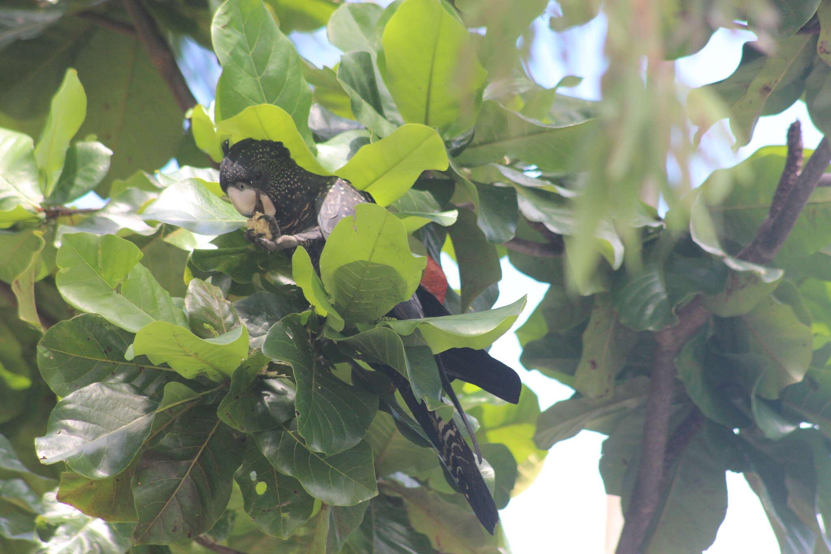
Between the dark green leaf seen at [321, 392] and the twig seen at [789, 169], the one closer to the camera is the dark green leaf.
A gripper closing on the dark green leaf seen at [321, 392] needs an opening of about 12.0 cm.
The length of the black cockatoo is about 56.0 cm.
